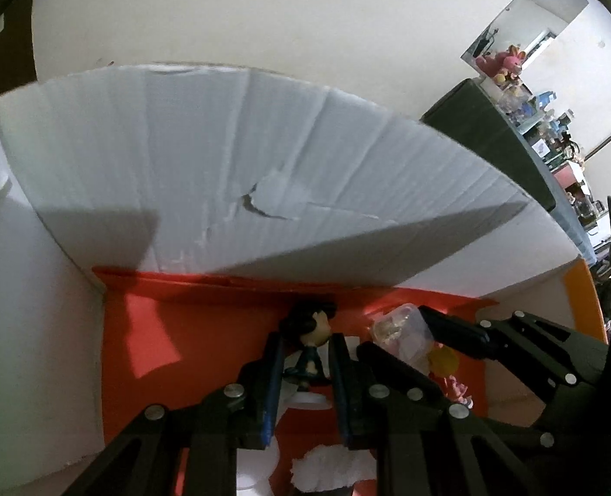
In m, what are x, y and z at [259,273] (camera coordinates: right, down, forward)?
(-0.018, 0.010, 0.105)

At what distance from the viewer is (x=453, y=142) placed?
0.187 ft

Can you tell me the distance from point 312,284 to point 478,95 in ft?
3.67

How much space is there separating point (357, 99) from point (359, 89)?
43.56 inches

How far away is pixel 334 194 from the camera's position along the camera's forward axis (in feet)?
0.23

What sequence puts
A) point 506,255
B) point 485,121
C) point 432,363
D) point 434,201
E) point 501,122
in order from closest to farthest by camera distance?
point 434,201 < point 506,255 < point 432,363 < point 501,122 < point 485,121

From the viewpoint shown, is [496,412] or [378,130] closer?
[378,130]

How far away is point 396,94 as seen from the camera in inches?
37.22

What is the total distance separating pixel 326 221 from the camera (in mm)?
81

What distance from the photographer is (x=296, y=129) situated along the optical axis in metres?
0.05

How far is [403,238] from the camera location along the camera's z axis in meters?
0.09

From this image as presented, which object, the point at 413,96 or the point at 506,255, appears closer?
the point at 506,255

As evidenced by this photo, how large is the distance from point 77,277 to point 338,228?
0.10 metres

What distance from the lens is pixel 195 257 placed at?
8.9cm

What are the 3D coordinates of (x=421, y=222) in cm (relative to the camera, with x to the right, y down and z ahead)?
(3.9, -0.9, 8.5)

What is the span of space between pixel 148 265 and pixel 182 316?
1.40 inches

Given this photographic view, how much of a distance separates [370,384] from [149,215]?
0.09 metres

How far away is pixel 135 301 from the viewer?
4.18 inches

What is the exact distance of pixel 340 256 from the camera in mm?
100

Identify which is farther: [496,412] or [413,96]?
[413,96]

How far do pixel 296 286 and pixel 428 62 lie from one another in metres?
1.12

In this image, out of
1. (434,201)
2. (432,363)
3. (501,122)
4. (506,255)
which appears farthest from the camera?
(501,122)

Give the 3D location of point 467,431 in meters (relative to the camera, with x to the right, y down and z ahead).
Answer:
(0.044, 0.048, 0.049)
